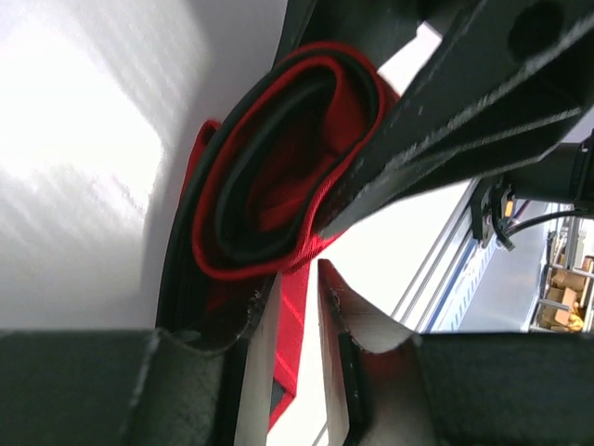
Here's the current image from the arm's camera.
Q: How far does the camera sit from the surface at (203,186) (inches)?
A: 4.6 in
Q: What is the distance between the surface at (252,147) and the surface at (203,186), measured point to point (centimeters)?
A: 2.1 cm
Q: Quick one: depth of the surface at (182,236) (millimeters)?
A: 119 mm
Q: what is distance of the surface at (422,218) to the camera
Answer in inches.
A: 10.5 in
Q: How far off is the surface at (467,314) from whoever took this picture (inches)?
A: 15.1 in
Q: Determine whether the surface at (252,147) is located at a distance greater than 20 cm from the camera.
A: no
